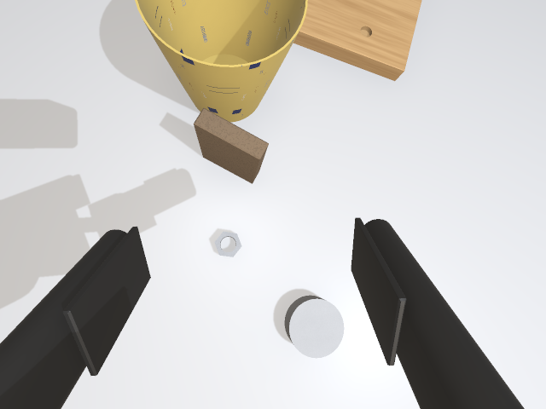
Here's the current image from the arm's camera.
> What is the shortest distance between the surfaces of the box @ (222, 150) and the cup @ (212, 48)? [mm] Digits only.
12
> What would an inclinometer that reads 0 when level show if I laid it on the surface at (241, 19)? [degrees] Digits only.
81
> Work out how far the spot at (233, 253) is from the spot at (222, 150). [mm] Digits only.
83
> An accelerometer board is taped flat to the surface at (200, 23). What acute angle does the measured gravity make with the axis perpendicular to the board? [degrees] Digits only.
81
